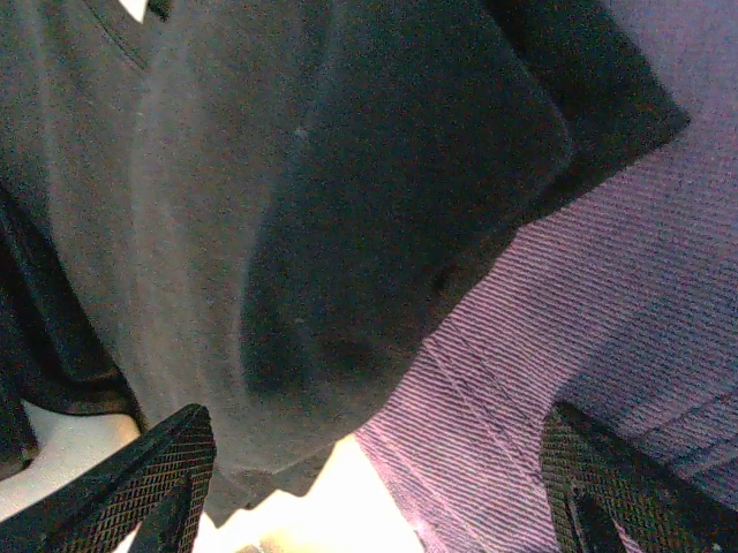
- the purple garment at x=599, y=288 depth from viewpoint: 9 cm.
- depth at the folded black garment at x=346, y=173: 9 cm.
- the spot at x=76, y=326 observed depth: 22 cm.
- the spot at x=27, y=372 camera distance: 19 cm.
